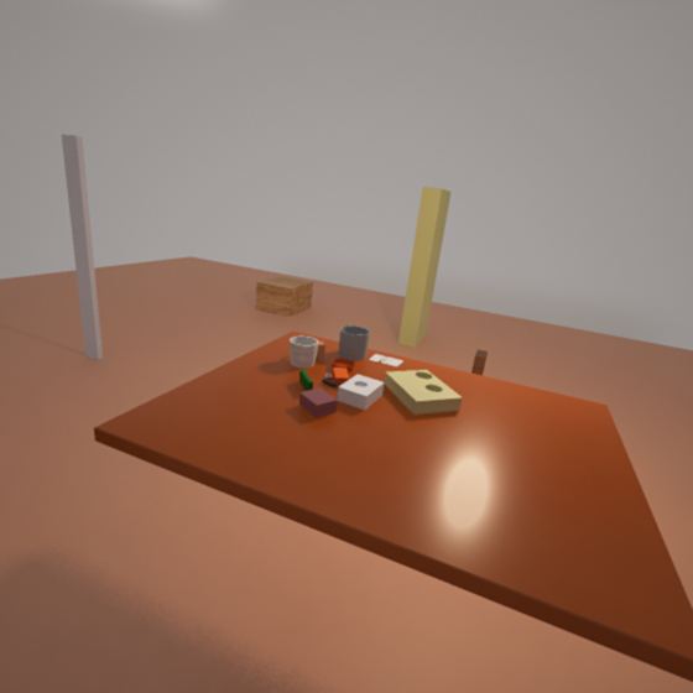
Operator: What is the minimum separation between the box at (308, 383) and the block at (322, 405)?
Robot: 2.9 cm.
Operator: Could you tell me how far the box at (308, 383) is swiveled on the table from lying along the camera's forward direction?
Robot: 24°.
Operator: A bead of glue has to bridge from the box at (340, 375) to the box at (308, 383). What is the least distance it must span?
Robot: 7.0 cm.
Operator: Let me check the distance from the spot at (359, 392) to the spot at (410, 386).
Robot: 13.4 cm.
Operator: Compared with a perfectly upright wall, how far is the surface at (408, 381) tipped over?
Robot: 89°.
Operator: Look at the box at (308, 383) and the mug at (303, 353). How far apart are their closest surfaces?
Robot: 7.5 cm.
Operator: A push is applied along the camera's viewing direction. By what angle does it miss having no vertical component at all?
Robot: 19°.
